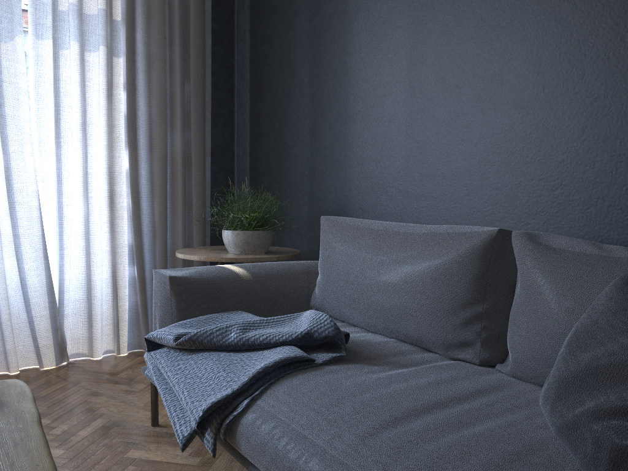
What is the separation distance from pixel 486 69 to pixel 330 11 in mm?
1016

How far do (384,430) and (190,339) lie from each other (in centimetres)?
74

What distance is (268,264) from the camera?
2.20 metres

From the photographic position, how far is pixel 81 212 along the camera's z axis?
111 inches

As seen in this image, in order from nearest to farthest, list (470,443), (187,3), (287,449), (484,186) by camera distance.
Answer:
(470,443) < (287,449) < (484,186) < (187,3)

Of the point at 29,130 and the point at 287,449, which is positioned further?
the point at 29,130

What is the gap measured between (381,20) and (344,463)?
184 centimetres

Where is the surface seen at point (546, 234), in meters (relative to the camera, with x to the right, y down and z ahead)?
(0.61, -0.03, 1.42)

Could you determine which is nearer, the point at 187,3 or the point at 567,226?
the point at 567,226

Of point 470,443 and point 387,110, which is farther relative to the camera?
point 387,110

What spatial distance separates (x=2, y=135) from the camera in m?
2.54

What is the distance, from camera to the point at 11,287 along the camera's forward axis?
2.66m

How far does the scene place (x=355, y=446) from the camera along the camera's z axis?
107 cm

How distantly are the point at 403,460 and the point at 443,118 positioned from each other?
1363 millimetres

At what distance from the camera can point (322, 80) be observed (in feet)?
8.66

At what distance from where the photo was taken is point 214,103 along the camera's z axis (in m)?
3.36

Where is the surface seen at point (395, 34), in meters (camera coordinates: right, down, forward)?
(0.33, -0.85, 2.21)

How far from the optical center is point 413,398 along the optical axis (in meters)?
1.23

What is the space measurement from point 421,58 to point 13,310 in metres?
2.22

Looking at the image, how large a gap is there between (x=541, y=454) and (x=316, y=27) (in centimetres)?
226

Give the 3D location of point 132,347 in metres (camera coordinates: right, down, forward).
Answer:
(-1.01, 0.58, 3.03)

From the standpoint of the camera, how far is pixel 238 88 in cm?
340

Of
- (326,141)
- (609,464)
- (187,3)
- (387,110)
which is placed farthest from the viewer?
(187,3)
